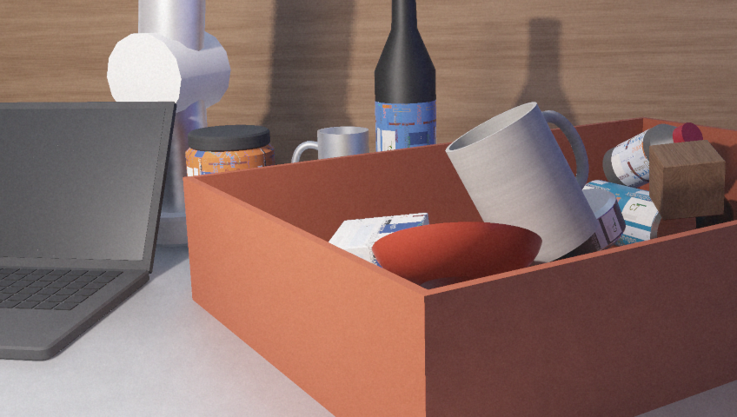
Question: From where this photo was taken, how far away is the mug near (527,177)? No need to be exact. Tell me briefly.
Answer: Around 671 millimeters.

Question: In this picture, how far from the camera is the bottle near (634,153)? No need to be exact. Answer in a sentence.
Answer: It's 967 millimeters away.

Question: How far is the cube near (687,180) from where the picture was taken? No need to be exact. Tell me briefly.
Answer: Maybe 847 millimeters.

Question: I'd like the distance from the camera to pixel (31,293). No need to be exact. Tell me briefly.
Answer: Roughly 844 millimeters from the viewpoint.

